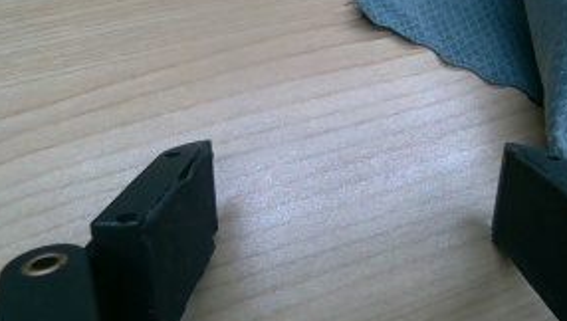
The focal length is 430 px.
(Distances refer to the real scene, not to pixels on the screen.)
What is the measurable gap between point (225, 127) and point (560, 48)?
8.8cm

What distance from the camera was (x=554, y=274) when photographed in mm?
70

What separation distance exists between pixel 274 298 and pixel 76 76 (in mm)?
88

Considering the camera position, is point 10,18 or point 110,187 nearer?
point 110,187

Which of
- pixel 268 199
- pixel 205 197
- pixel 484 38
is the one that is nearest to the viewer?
pixel 205 197

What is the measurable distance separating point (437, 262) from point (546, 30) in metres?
0.07

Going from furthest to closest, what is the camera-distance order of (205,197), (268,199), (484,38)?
(484,38), (268,199), (205,197)

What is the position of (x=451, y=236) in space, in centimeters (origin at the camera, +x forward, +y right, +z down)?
(10.1, 4.0, 1.8)

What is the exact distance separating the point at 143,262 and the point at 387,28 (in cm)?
10.5

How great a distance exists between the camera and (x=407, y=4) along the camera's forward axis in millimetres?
138

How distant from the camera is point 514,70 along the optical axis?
12.3 centimetres

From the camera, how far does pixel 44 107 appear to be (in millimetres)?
127

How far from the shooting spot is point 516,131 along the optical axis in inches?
4.49

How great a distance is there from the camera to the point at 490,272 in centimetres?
9.7

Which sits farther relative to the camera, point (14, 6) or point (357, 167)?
point (14, 6)

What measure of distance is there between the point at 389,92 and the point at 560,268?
68 millimetres

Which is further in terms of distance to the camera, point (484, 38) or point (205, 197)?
point (484, 38)

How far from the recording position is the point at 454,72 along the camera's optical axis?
0.409 ft

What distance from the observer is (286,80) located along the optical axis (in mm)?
127

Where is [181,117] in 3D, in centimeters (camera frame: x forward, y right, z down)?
(12.2, -2.8, -1.2)

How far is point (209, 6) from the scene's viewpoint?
0.469ft

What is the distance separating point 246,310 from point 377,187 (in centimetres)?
4.3

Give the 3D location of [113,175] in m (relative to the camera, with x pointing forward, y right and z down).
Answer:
(0.115, -0.044, 0.004)
